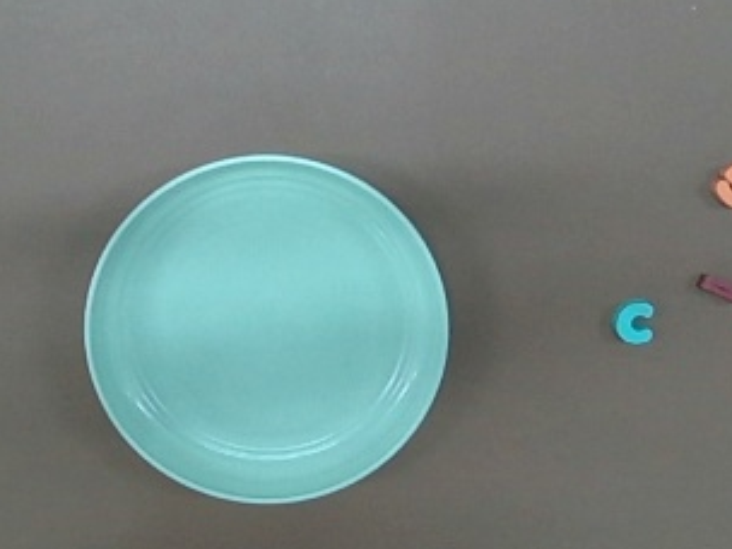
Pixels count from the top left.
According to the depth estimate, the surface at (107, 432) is 54 centimeters from the camera.
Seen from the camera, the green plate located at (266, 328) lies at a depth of 53 centimeters.
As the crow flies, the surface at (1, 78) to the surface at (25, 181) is 6 centimeters.
